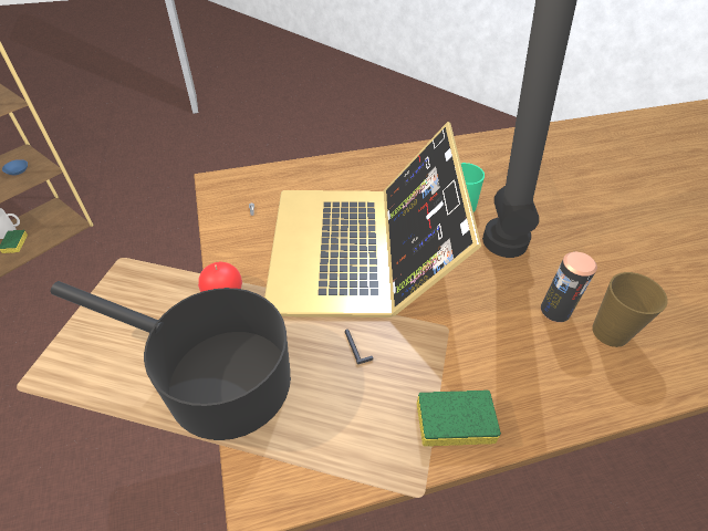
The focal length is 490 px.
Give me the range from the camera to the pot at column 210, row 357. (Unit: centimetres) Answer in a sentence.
The depth of the pot at column 210, row 357 is 81.2 cm.
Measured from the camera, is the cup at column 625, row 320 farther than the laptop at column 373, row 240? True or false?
False
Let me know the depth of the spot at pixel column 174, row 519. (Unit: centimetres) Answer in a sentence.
The camera sees the spot at pixel column 174, row 519 at a depth of 143.4 cm.
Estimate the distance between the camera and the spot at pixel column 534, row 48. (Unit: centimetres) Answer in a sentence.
From the lens, the spot at pixel column 534, row 48 is about 70.4 cm away.
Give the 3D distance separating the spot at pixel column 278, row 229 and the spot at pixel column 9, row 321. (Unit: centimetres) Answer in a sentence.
From the spot at pixel column 278, row 229 to the spot at pixel column 9, row 321 it is 150.5 cm.
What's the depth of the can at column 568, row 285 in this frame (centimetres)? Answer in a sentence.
As far as I can tell, the can at column 568, row 285 is 80.7 cm from the camera.
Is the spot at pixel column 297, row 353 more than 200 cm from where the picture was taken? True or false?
False
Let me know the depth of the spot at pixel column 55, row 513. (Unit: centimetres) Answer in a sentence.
In this image, the depth of the spot at pixel column 55, row 513 is roughly 143.9 cm.
